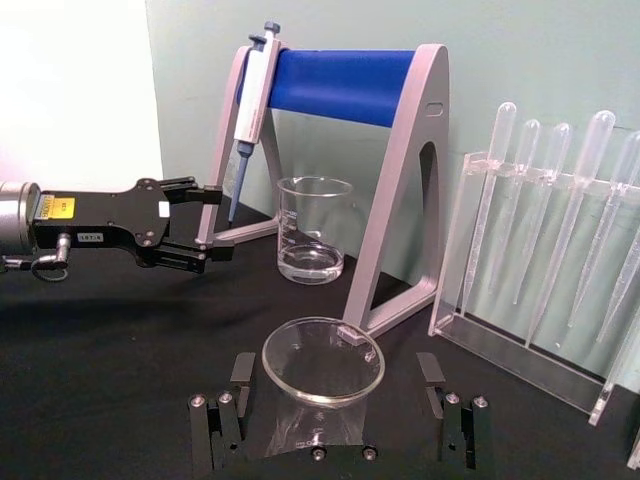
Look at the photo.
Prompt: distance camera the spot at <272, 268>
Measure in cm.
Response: roughly 52.2 cm

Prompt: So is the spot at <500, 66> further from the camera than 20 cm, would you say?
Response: yes

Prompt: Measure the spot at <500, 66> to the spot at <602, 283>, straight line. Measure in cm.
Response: roughly 22.0 cm

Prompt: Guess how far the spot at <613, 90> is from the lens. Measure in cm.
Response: roughly 31.2 cm

